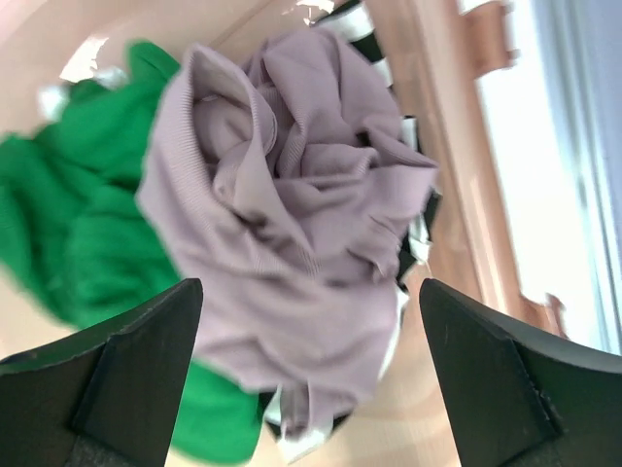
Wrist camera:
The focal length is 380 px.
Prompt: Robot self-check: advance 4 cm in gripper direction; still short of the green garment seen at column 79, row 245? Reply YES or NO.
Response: YES

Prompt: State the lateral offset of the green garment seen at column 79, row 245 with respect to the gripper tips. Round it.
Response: Around 5 in left.

